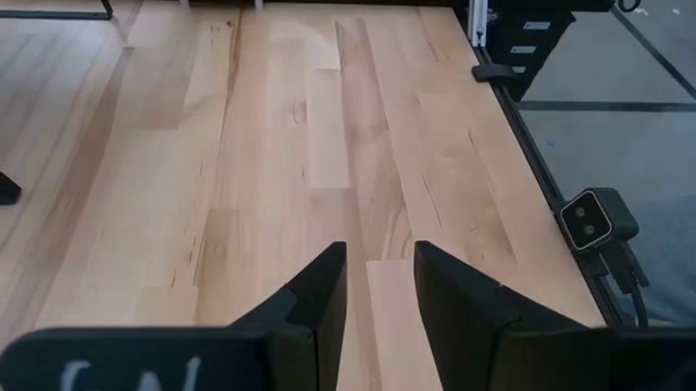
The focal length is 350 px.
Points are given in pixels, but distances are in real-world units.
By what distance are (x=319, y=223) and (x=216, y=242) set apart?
9.1 cm

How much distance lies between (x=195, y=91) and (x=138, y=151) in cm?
10.2

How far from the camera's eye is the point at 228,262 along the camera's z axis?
297 mm

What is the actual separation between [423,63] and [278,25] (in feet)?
0.702

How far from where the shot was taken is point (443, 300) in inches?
3.17

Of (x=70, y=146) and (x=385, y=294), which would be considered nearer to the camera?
(x=385, y=294)

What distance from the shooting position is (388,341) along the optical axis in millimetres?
271

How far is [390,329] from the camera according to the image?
277 millimetres

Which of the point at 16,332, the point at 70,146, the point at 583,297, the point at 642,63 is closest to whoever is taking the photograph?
the point at 16,332

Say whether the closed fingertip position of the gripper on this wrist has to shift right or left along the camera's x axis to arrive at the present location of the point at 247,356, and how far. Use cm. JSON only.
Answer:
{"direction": "left", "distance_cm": 2.0}

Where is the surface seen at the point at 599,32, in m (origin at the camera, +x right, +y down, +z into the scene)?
(1.591, -1.069, 2.225)

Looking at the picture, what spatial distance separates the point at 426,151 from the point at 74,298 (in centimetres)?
34.5

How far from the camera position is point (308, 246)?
311mm

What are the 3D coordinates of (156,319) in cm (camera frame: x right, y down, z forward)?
(-14.8, 9.2, 26.6)

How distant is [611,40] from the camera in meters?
2.175

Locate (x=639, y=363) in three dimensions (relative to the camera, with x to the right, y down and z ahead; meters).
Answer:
(0.029, 0.017, 0.035)

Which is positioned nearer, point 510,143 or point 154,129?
point 154,129

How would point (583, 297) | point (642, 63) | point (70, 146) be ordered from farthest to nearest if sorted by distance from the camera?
point (642, 63)
point (70, 146)
point (583, 297)

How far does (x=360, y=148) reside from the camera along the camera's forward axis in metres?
0.382

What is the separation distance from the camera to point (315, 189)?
346 millimetres

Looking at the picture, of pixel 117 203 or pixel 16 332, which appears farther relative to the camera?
pixel 117 203

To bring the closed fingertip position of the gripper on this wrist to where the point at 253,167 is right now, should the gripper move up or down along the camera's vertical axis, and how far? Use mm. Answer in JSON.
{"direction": "up", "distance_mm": 51}

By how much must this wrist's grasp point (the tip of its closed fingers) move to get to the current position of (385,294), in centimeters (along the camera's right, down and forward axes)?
(1.9, 6.1, 18.3)

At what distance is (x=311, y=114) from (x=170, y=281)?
22.8 centimetres

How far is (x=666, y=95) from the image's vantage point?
1898 mm

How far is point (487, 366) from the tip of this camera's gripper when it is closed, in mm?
51

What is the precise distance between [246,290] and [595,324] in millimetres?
292
